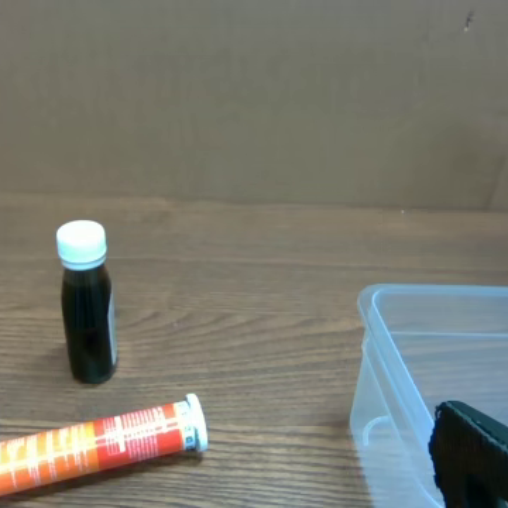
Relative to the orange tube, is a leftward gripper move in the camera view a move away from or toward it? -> toward
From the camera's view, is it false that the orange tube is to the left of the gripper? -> no
